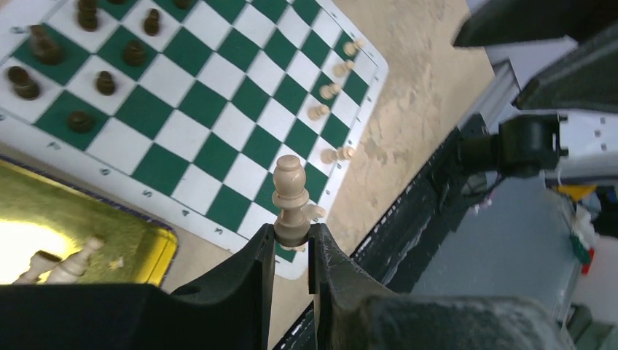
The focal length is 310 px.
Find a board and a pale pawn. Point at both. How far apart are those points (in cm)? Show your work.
Board: pixel (202, 117), depth: about 30.3 cm
Pale pawn: pixel (290, 195), depth: about 12.5 cm
Offset across the image: about 11.8 cm
Depth offset = 30.3 - 12.5 = 17.8 cm
Total distance = sqrt(offset across the image^2 + depth offset^2) = sqrt(11.8^2 + 17.8^2) = 21.4 cm
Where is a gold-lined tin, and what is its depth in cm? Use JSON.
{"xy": [55, 214], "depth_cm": 23.4}
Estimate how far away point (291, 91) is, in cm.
36.3
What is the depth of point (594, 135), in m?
0.391
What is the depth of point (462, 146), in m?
0.523
